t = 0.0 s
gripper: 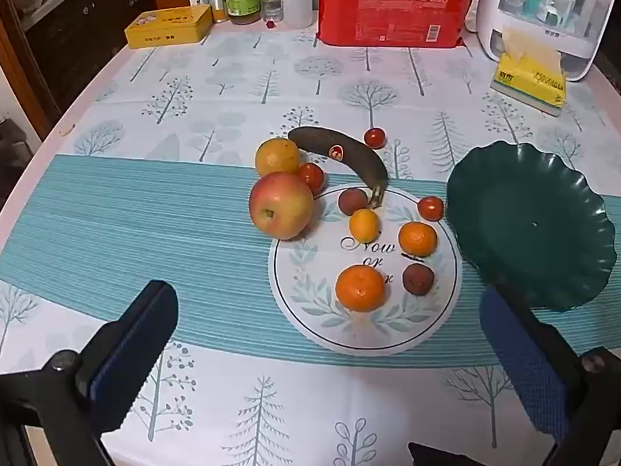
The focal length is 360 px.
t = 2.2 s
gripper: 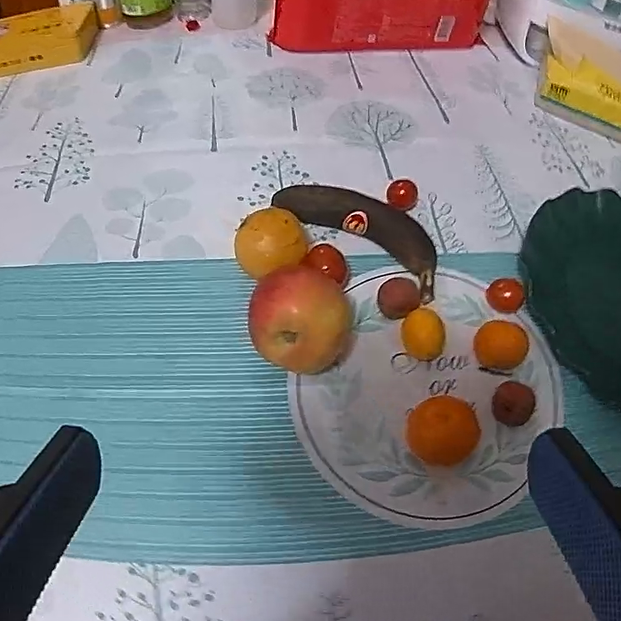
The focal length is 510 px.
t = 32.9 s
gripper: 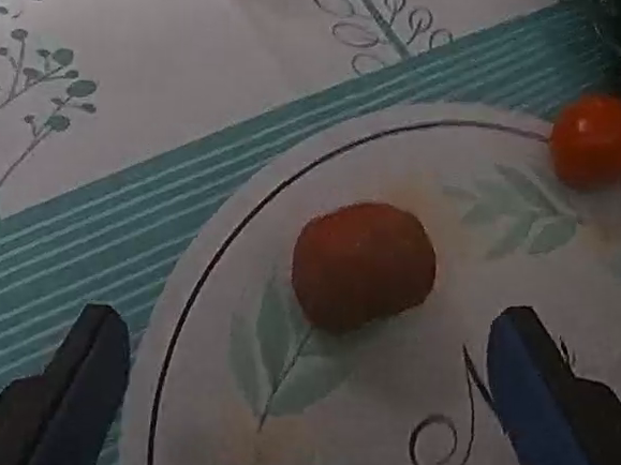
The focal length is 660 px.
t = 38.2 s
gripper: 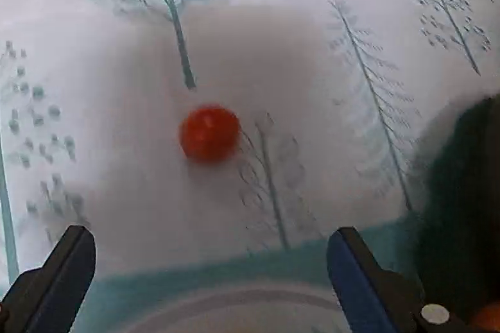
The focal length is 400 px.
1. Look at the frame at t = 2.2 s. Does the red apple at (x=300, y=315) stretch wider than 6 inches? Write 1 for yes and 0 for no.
0
